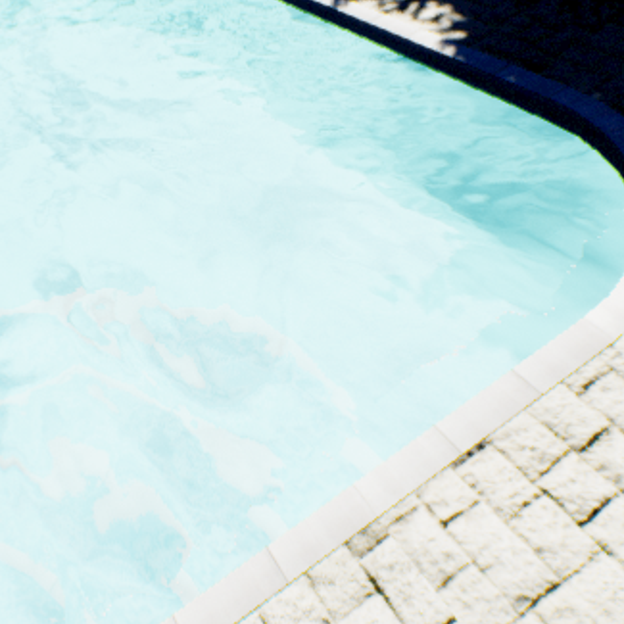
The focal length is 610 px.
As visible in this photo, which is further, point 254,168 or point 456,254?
point 254,168

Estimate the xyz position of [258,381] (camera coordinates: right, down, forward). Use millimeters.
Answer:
(-747, 850, 8029)

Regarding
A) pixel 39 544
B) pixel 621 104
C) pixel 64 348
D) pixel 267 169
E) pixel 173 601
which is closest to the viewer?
pixel 173 601

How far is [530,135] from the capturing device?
334 inches

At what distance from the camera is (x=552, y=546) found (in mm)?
4832

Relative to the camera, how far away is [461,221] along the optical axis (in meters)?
9.65

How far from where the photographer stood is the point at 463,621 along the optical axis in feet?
15.1

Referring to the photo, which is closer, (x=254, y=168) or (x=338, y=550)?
(x=338, y=550)

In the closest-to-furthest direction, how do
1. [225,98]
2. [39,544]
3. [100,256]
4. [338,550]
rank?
[338,550] < [39,544] < [100,256] < [225,98]

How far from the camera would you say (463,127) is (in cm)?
946

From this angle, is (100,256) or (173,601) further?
(100,256)

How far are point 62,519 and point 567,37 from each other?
28.3 ft

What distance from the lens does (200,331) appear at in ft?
29.8

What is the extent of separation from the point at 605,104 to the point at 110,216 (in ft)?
27.0

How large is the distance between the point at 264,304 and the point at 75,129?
26.7 ft

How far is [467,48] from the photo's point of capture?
870 cm

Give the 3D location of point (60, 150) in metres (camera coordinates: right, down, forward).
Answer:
(-5.95, -3.81, 13.41)

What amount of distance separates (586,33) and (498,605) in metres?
7.30

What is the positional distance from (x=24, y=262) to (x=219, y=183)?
4.03 m

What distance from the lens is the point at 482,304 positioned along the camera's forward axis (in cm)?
861

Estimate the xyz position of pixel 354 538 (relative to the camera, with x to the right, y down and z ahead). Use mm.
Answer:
(261, 1671, 4987)

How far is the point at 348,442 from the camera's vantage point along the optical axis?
7.40 m

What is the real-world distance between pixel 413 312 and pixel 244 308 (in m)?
2.42
